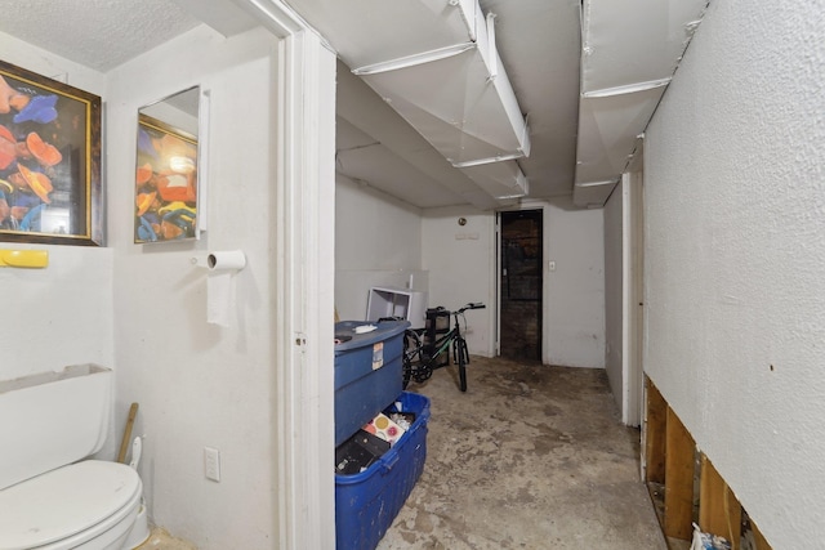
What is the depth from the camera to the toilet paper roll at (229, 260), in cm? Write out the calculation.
Edges: (206, 260), (246, 260)
Physical span across the view ≈ 13.3 cm
Span in pixels = 246 - 206 = 40 px
Focal length ≈ 330 px
Depth = focal length × physical span / span in pixels = 330 × 13.3 / 40 = 109.7 cm
